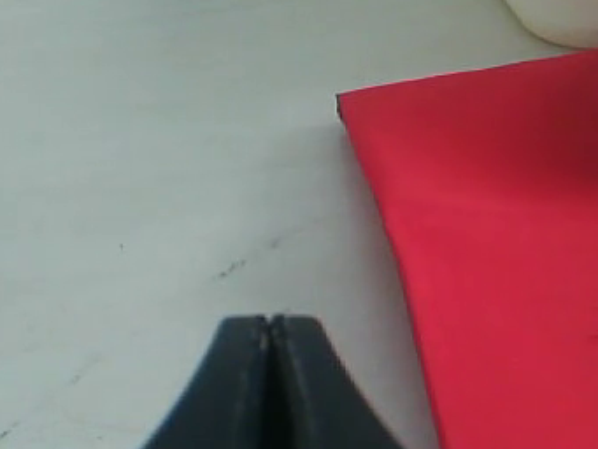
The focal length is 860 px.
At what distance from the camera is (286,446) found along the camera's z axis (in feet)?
0.31

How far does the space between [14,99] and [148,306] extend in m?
0.21

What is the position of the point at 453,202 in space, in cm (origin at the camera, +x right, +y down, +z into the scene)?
(6.8, -1.0, 38.2)

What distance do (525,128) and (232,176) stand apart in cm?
14.5

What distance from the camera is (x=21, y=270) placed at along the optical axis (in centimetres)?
39.9

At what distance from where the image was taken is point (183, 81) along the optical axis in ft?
1.68

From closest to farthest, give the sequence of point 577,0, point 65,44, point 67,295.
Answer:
point 67,295, point 577,0, point 65,44

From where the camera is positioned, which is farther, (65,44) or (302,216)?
(65,44)

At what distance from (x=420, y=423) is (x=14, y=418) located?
15.3cm

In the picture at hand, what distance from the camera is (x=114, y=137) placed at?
475 millimetres

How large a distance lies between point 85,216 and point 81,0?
0.842 ft

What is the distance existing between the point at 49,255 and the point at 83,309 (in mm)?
44

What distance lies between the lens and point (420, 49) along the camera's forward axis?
0.51 meters

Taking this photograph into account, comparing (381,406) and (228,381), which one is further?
(381,406)

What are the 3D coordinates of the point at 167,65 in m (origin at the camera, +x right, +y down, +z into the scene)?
(-0.082, -0.099, 0.529)

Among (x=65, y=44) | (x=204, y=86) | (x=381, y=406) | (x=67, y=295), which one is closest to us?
(x=381, y=406)

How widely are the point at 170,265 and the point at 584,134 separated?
0.20m

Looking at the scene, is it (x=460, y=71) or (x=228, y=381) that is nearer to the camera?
(x=228, y=381)

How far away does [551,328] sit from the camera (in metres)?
0.32

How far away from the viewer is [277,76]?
1.655 ft

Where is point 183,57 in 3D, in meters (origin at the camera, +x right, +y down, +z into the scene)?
(-0.073, -0.106, 0.536)

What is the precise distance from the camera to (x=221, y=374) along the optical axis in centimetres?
9.8

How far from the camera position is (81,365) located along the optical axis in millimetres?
352
